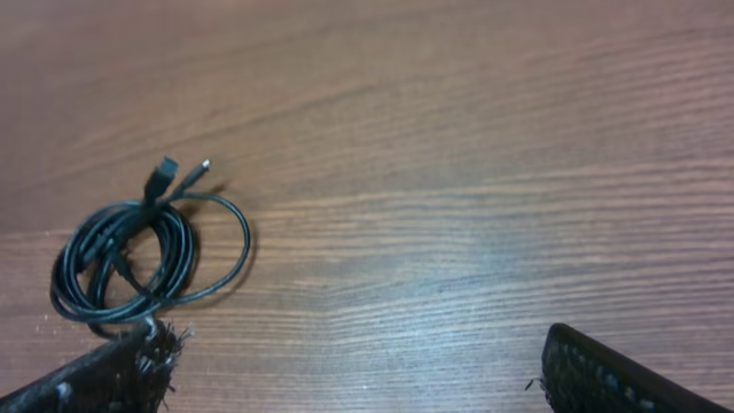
How far away from the viewer does the point at <373, 256> sit? Tell me briefly.
Close to 11 inches.
The point at <168, 78> or the point at <18, 33>: which one is farther away from the camera? Answer in a sentence.
That's the point at <18, 33>.
Which of the point at <207, 36> and the point at <499, 375> is at the greater distance from the camera? Answer in a sentence.
The point at <207, 36> lies farther out.
